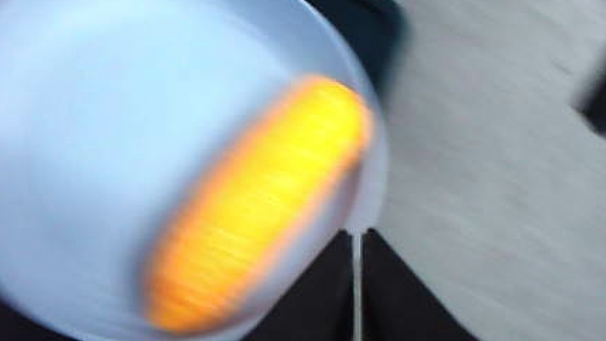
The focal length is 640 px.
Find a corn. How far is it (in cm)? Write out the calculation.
Location: (254, 201)
Endpoints: (154, 324), (345, 88)
Size in the image = √((345 − 154)² + (324 − 88)²) = 304 px
Physical size ≈ 14.1 cm
Depth = focal length × physical size / size in the image = 640 × 14.1 / 304 = 29.7 cm
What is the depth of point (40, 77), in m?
0.333
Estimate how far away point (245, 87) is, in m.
0.360
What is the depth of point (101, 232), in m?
0.305
